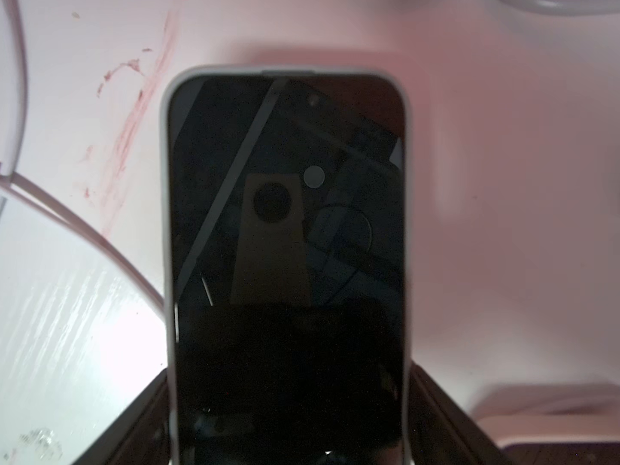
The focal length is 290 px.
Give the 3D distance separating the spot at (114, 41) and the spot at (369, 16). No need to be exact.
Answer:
~10 cm
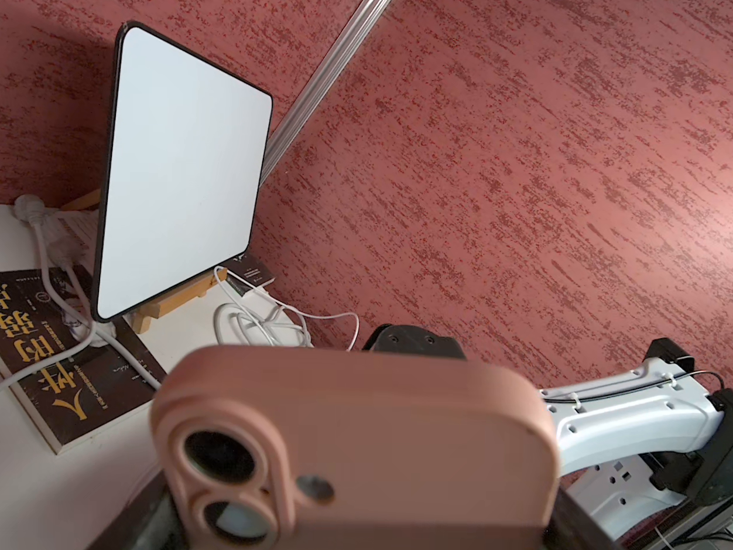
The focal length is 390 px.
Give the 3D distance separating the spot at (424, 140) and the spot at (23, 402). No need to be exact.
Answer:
~72 cm
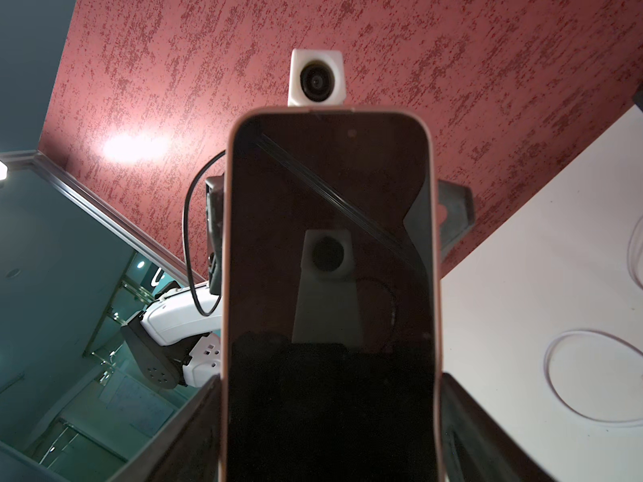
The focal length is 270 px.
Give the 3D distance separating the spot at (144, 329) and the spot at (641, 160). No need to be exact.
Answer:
~71 cm
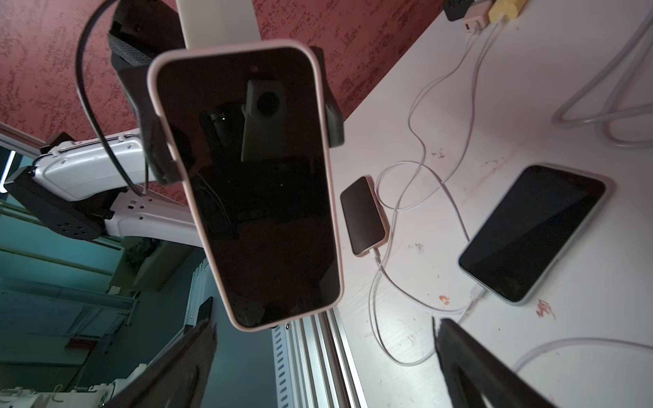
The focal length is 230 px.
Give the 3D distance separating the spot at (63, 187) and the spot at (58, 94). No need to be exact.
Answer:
~38 cm
